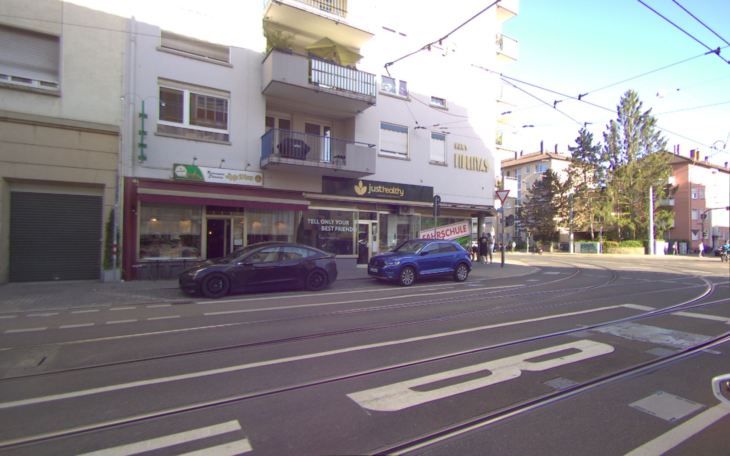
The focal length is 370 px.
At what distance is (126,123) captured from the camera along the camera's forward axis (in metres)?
12.1

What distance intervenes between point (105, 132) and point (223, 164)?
11.8 ft

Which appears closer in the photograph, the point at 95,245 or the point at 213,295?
the point at 213,295

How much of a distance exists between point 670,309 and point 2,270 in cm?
1705

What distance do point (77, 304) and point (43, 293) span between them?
1.59 meters

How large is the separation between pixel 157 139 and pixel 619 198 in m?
56.1

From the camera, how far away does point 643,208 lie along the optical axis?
47494 mm

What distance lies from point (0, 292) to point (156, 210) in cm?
487

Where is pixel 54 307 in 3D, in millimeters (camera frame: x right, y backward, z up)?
(-6829, -8150, -1601)

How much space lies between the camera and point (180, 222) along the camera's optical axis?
1366 centimetres

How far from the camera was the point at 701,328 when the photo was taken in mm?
6158

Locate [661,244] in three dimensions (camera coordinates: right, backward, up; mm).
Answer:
(36276, -46213, -1664)

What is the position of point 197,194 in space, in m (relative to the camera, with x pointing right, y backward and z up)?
(-5.64, -12.43, 1.17)

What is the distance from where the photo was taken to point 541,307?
7.81 meters

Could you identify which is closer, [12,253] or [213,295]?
[213,295]

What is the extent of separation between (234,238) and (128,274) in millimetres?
3596

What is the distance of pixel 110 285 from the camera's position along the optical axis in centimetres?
1034

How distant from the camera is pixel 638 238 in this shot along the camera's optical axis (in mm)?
46468

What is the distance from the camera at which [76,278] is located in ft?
37.7

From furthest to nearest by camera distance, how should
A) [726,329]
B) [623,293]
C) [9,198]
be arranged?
[9,198] → [623,293] → [726,329]

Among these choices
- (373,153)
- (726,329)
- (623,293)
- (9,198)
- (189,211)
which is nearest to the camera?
(726,329)

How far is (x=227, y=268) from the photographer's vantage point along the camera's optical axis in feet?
33.1

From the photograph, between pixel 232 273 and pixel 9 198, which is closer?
pixel 232 273
